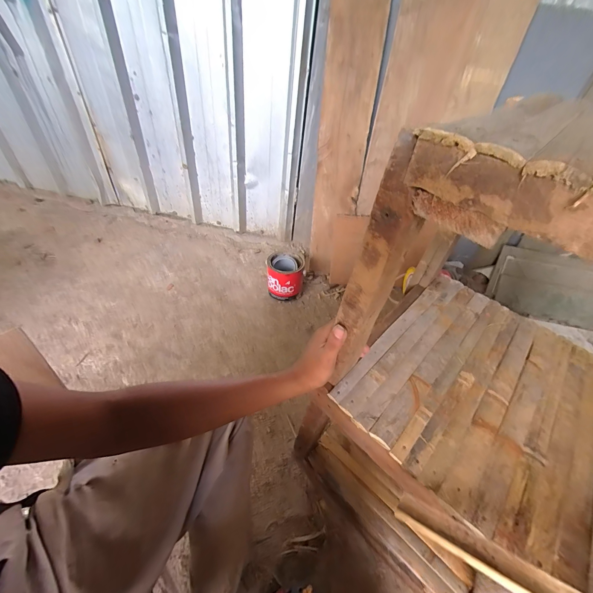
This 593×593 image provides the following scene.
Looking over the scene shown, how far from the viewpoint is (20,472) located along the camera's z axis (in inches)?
28.39

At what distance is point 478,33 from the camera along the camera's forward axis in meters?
0.833

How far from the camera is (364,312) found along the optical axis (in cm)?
32.8

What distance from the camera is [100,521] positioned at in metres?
0.409

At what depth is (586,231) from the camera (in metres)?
0.168

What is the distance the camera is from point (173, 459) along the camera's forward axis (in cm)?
48.0

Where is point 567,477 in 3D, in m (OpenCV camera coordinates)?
(0.352, 0.236, 0.370)

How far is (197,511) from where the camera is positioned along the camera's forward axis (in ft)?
1.627

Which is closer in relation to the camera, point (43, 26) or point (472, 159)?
point (472, 159)

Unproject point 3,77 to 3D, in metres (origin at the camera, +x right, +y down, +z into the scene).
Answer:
(-1.420, -1.060, 1.376)

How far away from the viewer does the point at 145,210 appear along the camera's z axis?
1561 millimetres

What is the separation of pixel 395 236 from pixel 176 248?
52.34 inches

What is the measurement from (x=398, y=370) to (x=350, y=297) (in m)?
0.209

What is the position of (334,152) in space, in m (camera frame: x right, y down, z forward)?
(0.138, -0.526, 1.041)

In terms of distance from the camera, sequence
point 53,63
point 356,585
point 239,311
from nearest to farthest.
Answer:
point 356,585 → point 239,311 → point 53,63

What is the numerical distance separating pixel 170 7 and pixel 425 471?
1.439 m

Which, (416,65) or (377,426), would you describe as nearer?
(377,426)

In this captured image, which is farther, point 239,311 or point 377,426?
point 239,311

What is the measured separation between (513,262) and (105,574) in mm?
1486

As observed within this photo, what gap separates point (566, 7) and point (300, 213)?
1.054 m

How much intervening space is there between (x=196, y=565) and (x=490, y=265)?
1.408 metres

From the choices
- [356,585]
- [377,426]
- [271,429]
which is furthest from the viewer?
[271,429]

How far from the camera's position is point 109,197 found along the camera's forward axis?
164.3 cm
